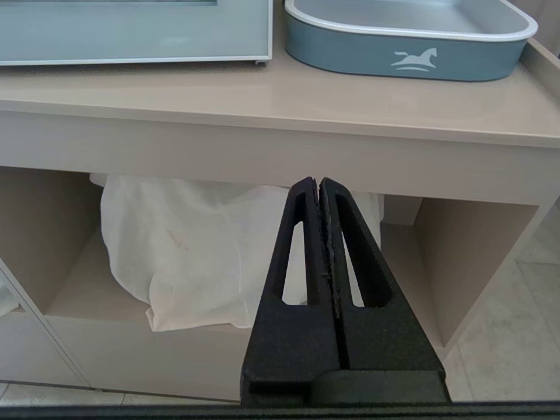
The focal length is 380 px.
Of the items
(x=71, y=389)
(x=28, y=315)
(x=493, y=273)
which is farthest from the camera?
(x=71, y=389)

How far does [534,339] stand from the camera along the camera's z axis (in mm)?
1218

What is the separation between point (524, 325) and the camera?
1249 mm

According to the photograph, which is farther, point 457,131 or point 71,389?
point 71,389

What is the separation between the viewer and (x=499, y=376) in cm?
113.5

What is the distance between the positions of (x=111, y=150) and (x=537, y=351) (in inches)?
53.50

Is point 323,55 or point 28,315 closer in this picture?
point 323,55

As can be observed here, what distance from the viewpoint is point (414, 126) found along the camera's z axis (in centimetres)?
40.9

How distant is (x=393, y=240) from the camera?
0.951 m

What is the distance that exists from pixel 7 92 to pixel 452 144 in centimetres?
50.4

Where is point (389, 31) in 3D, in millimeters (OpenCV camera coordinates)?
(134, -217, 460)

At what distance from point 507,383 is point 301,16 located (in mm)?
1191

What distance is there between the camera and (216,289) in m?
0.749

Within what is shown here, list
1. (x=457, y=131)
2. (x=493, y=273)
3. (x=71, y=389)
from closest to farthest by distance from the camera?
(x=457, y=131)
(x=493, y=273)
(x=71, y=389)

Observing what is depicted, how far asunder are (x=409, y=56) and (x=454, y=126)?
123 mm

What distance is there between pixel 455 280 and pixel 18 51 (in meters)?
0.774

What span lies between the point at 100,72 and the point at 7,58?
0.098 m

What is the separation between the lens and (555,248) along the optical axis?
1.467 metres

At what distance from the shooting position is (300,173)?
18.49 inches

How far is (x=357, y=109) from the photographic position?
431 millimetres

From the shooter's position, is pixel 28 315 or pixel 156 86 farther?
pixel 28 315

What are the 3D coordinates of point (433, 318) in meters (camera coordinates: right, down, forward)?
(0.329, 0.231, 0.807)

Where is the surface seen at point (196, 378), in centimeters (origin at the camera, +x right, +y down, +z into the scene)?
(-20.3, 41.1, 93.2)
